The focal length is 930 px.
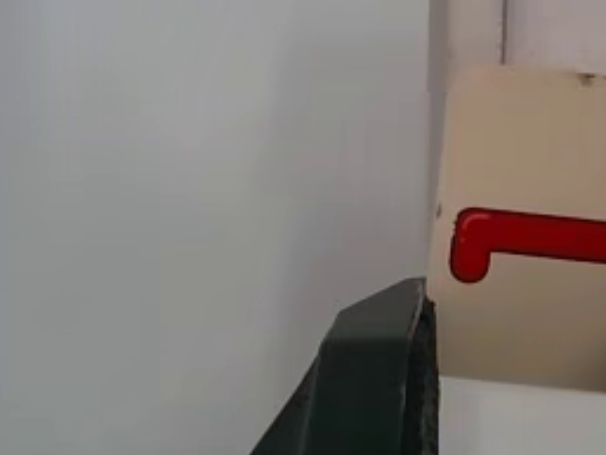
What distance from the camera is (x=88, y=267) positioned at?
0.149 m

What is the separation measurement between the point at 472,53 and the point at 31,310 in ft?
0.257

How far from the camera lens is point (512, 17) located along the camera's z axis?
129mm

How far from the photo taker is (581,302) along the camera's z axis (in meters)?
0.093

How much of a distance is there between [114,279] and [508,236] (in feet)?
0.241

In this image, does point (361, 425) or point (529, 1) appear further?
point (529, 1)

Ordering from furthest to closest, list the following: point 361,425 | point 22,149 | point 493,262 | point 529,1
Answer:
point 22,149 → point 529,1 → point 493,262 → point 361,425

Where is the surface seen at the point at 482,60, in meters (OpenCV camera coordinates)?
(0.026, -0.024, 0.130)

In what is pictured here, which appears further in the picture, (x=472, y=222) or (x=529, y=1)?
(x=529, y=1)

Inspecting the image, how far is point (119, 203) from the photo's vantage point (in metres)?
0.147

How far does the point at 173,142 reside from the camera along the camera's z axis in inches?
5.67

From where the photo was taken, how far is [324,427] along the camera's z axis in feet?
0.234

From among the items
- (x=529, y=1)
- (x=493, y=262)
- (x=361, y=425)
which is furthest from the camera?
(x=529, y=1)

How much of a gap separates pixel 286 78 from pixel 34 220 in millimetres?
45

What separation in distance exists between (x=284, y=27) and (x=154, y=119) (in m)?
0.024

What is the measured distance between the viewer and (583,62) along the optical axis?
0.127 m

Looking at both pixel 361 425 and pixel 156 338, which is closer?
pixel 361 425

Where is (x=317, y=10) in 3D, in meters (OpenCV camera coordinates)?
(0.002, -0.032, 0.137)

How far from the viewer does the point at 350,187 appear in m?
0.138

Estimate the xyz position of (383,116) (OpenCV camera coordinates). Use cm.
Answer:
(1.2, -1.6, 13.6)

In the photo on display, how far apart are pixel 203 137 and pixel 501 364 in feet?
0.212

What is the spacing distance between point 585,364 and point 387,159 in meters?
0.051

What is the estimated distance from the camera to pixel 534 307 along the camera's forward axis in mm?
94
